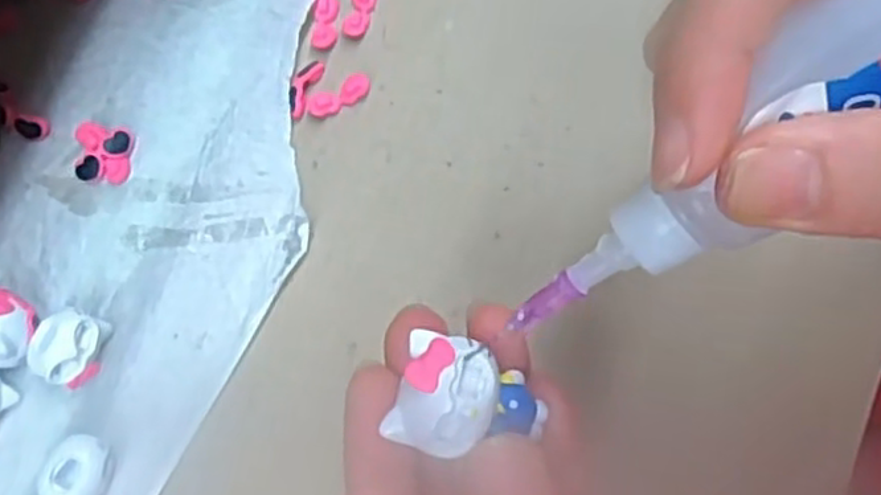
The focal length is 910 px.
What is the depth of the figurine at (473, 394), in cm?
19.7
